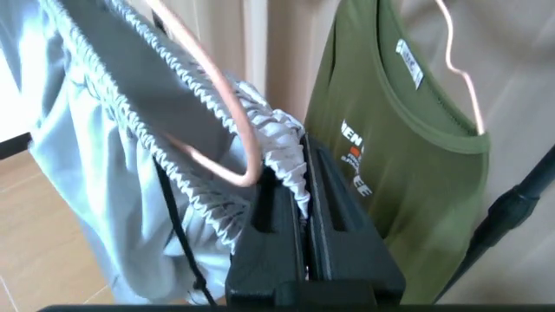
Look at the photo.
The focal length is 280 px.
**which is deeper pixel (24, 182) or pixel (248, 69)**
pixel (24, 182)

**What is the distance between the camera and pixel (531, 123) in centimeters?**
43.1 centimetres

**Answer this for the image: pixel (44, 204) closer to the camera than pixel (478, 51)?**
no

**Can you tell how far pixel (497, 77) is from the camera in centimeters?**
42.0 centimetres

